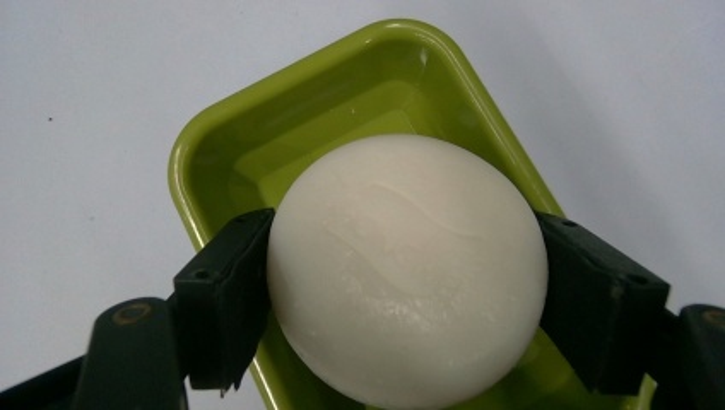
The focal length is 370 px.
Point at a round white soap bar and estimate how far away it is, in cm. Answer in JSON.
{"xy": [406, 257], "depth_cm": 6.6}
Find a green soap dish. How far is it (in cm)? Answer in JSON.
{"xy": [389, 81], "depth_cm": 12.1}
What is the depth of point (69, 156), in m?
0.147
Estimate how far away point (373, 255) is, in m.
0.068
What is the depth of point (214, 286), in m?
0.063
